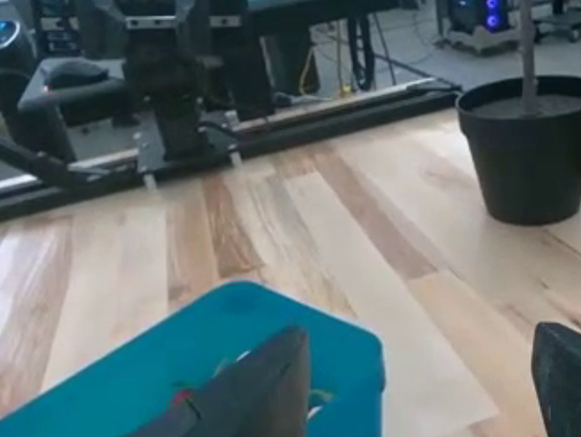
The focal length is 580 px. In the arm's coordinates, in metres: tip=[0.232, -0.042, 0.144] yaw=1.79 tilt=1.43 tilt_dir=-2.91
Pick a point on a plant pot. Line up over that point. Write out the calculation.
Plant pot: at (533, 150)
Where the gripper would land: below the image
Error right in the image ≈ 0.110 m
Error up in the image ≈ 0.344 m
Image right, in the arm's axes = (cos(yaw), sin(yaw)) = (cos(1.79), sin(1.79)) = (-0.217, 0.976)
Image up, in the arm's axes = (-sin(yaw), cos(yaw)) = (-0.976, -0.217)
Move = error right * image right + error up * image up = 0.110 * (-0.217, 0.976) + 0.344 * (-0.976, -0.217) = (-0.360, 0.033) m
New position = tip + move = (0.232, -0.042) + (-0.360, 0.033) = (-0.128, -0.009) m
Length of the move = sqrt((-0.360)^2 + 0.033^2) = 0.362 m
Already lined up (within 0.02 m)? 0.362 >= 0.02, so no
